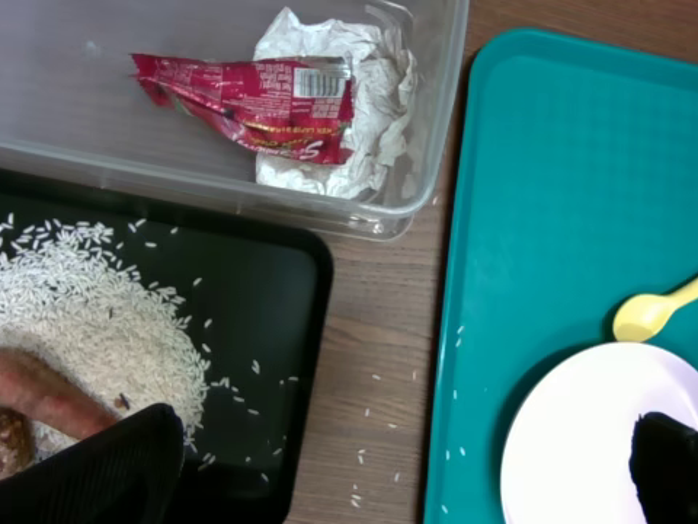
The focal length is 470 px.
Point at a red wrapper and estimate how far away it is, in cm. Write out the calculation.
Pixel: (272, 102)
Edge pixels: (241, 144), (243, 61)
Size in the image = sqrt((243 - 241)^2 + (144 - 61)^2) = 83 px
Real size: about 5.0 cm
Depth = focal length * real size / size in the image = 470 * 5.0 / 83 = 28.3 cm
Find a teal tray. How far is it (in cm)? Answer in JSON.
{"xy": [637, 165], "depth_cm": 37.7}
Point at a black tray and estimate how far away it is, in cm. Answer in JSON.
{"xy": [263, 262], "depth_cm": 31.9}
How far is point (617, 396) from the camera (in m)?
0.351
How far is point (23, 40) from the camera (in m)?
0.300
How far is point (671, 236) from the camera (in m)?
0.378
